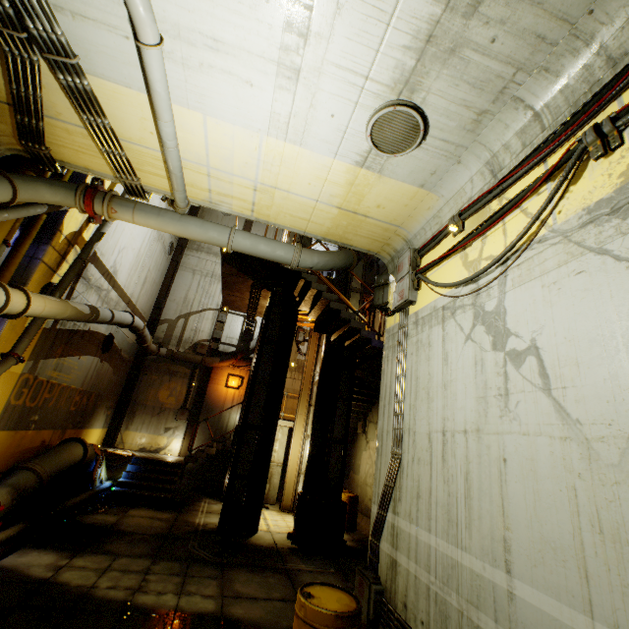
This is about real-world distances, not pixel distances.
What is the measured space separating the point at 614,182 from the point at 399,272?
145 inches

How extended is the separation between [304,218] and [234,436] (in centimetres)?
752

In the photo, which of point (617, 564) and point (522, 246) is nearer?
point (617, 564)

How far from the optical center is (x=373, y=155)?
493cm

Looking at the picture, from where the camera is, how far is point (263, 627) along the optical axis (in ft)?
16.9

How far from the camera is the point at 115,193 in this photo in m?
6.59

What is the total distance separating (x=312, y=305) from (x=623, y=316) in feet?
30.6

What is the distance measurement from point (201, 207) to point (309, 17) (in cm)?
1852

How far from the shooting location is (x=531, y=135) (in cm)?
393

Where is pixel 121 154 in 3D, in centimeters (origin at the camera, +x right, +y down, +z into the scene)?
(-339, -280, 552)

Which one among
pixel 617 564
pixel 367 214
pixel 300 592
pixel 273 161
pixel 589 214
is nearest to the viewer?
pixel 617 564

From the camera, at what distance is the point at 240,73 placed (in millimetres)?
4086

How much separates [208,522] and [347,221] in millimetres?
10182

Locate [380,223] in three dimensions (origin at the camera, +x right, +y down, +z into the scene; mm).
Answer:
(1342, -1839, 6363)

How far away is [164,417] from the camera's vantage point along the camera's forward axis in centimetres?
1580

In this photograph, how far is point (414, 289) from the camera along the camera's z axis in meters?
5.79

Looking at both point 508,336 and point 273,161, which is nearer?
point 508,336

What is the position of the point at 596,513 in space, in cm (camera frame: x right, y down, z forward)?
(212, 150, 237)

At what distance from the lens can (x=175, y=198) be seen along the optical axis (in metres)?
6.20

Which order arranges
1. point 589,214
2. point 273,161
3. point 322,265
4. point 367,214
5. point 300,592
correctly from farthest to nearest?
point 322,265 > point 367,214 > point 273,161 > point 300,592 > point 589,214

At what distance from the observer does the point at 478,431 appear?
12.0ft

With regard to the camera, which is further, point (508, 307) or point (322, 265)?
point (322, 265)

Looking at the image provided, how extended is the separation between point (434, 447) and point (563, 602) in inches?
77.2
